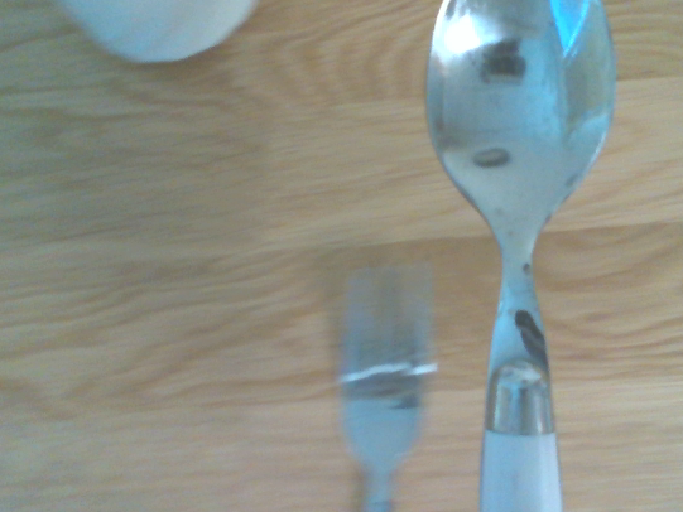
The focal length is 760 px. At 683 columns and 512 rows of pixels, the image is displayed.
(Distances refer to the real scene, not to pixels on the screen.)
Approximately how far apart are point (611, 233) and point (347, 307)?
0.305 feet

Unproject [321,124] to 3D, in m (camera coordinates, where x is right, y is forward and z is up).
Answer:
(-0.007, 0.271, 0.047)

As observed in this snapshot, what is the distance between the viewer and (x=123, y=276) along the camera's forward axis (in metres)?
0.267

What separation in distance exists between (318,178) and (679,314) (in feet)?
0.426

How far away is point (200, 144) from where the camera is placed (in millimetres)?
273

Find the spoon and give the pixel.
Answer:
[520,162]

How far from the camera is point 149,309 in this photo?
26.5 cm

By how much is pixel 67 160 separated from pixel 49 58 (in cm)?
3.9

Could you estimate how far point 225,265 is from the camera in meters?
0.266

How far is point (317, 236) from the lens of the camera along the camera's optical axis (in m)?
0.265

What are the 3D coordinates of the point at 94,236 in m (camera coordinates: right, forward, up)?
(-0.086, 0.270, 0.007)

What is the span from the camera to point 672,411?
0.820 feet

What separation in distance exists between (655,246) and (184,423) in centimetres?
16.9

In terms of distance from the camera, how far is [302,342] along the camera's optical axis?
26.0 cm

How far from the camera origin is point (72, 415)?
26.1cm
